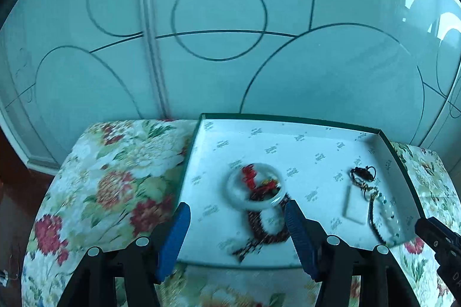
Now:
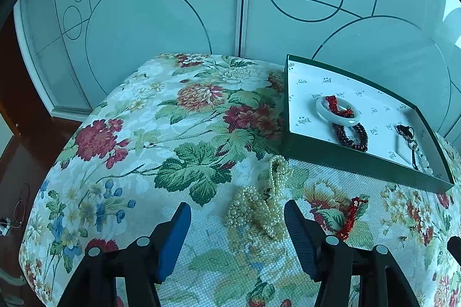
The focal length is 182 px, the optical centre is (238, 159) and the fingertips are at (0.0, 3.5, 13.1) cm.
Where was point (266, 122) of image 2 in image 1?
[169, 219]
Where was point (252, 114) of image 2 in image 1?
[155, 211]
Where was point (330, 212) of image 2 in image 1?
out of view
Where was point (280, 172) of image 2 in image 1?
[173, 284]
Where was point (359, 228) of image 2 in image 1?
out of view
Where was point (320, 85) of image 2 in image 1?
[245, 142]
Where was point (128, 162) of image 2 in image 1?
[70, 262]
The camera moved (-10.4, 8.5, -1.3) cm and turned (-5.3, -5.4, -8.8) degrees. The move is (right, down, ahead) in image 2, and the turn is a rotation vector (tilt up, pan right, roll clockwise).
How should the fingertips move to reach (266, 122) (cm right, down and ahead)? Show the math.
Same point in image 1: (169, 219)
Lens distortion: too large to triangulate
Estimated depth ≈ 21.4 cm
Right of the camera ≈ 3.5 cm
Down from the camera ≈ -4.5 cm
From the fingertips = (right, down, depth) - fingertips = (3.5, -4.5, 21.4) - (0.0, 3.5, 13.1) = (3.5, -8.0, 8.3) cm
Between the fingers? no
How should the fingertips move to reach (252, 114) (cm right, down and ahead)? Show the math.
Same point in image 1: (155, 211)
Lens distortion: too large to triangulate
Estimated depth ≈ 22.1 cm
Right of the camera = (x - centre x) · depth / focal length = (252 - 238) · 22.1 / 182 = 1.7 cm
Down from the camera = (y - centre y) · depth / focal length = (114 - 159) · 22.1 / 182 = -5.5 cm
From the fingertips = (right, down, depth) - fingertips = (1.7, -5.5, 22.1) - (0.0, 3.5, 13.1) = (1.7, -9.0, 9.0) cm
Between the fingers? no
